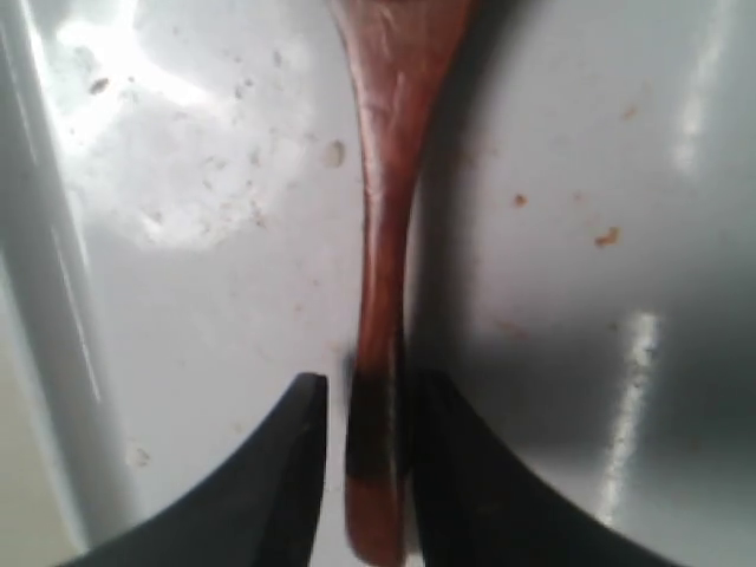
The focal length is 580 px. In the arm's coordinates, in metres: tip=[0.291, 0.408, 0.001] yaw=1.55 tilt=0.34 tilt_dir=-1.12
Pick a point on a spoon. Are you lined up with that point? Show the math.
Spoon: pixel (403, 41)
Where the gripper would land: (373, 414)
Offset right in the picture ≈ 0.002 m
Offset up in the picture ≈ 0.072 m
Picture right, in the arm's axes = (cos(yaw), sin(yaw)) = (cos(1.55), sin(1.55)) = (0.021, 1.000)
Picture up, in the arm's axes = (-sin(yaw), cos(yaw)) = (-1.000, 0.021)
Move = offset right · picture right + offset up · picture up = 0.002 · (0.021, 1.000) + 0.072 · (-1.000, 0.021) = (-0.072, 0.004) m
New position = tip + move = (0.291, 0.408) + (-0.072, 0.004) = (0.219, 0.412) m
Distance to move = √((-0.072)² + 0.004²) = 0.072 m
Lined up (within 0.02 m)? 0.072 ≥ 0.02, so no
